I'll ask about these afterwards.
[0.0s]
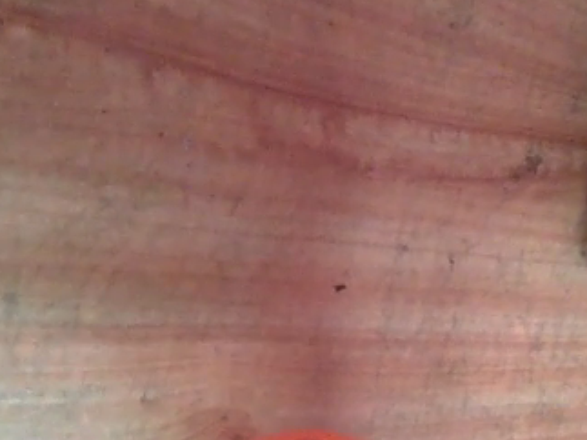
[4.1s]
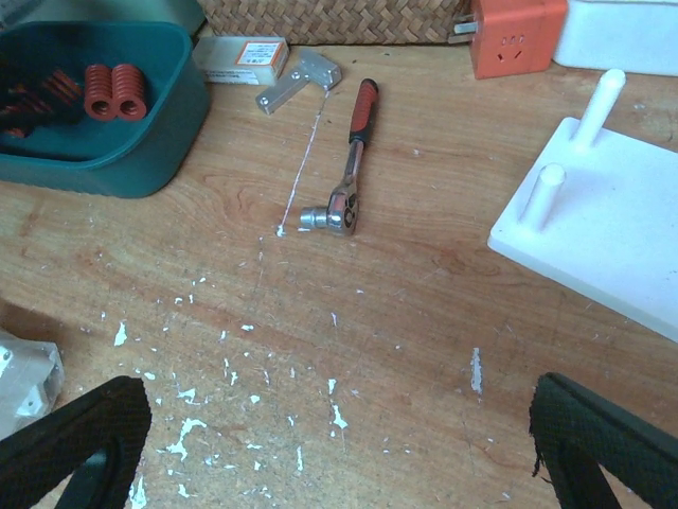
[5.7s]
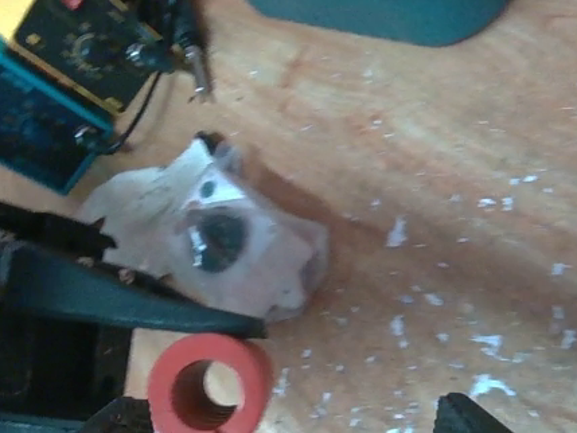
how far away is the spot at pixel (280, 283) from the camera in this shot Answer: 0.290 m
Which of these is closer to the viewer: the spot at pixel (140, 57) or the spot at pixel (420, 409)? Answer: the spot at pixel (420, 409)
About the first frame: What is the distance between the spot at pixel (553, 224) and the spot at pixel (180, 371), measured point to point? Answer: 0.084 m
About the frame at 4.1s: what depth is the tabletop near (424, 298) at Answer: 0.277 m
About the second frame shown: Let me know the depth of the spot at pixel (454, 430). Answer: 0.239 m
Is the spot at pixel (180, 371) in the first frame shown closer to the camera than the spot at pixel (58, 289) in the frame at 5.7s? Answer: yep
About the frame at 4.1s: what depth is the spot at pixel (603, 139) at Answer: 0.289 m
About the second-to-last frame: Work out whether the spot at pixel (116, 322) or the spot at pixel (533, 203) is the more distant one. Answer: the spot at pixel (116, 322)
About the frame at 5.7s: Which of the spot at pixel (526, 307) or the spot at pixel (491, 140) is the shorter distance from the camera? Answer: the spot at pixel (526, 307)
